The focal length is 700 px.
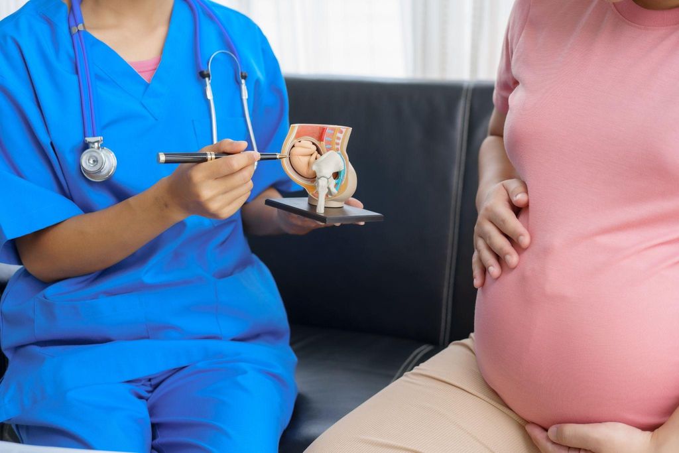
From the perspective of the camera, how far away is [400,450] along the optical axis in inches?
37.2

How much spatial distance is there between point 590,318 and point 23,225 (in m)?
0.79

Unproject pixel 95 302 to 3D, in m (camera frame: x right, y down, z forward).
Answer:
(-0.37, 0.11, 1.06)

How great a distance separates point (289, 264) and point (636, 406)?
3.13 ft

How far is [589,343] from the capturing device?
0.88m

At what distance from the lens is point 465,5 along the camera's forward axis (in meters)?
2.13

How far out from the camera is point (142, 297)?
1092 millimetres

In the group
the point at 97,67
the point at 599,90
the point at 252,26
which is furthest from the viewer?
the point at 252,26

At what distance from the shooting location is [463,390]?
1.05m

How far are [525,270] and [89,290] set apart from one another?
65 centimetres

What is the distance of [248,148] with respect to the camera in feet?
4.09

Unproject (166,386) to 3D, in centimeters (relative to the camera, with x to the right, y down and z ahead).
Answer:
(-26, 24, 106)

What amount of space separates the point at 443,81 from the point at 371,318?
57cm

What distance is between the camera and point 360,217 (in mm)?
1070

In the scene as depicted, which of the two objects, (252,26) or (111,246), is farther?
(252,26)

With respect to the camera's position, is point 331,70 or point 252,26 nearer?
point 252,26

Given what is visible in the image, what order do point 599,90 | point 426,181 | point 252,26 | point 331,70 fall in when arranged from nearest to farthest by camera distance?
point 599,90
point 252,26
point 426,181
point 331,70

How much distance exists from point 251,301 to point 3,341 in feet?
1.29

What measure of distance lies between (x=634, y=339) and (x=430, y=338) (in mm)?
776

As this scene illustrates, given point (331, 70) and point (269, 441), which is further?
point (331, 70)

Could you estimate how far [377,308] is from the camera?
64.2 inches

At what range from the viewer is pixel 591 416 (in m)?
0.89

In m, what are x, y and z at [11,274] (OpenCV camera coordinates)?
(-0.60, 0.09, 1.28)
